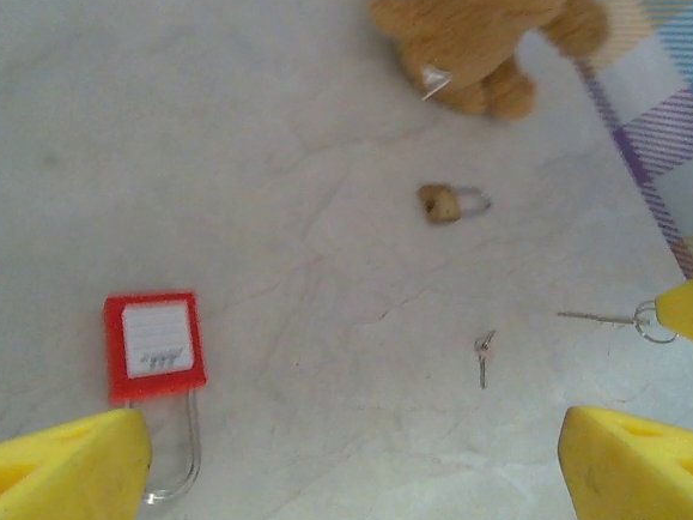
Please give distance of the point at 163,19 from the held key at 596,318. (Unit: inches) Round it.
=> 17 inches
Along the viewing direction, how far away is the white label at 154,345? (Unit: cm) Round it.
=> 21 centimeters
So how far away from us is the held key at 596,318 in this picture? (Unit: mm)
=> 420 millimeters
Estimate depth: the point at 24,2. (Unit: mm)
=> 257 millimeters
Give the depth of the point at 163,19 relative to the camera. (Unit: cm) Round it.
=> 30 centimeters
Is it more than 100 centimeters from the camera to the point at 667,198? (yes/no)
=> no
